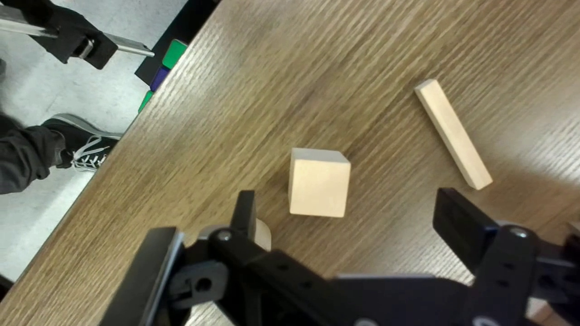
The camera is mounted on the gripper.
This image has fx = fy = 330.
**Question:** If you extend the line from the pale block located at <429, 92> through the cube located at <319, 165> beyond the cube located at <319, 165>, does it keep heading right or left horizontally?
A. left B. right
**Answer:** A.

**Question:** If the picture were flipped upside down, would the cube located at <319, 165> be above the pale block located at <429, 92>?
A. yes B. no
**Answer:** A.

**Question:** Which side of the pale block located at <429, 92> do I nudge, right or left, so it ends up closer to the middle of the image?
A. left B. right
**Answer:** B.

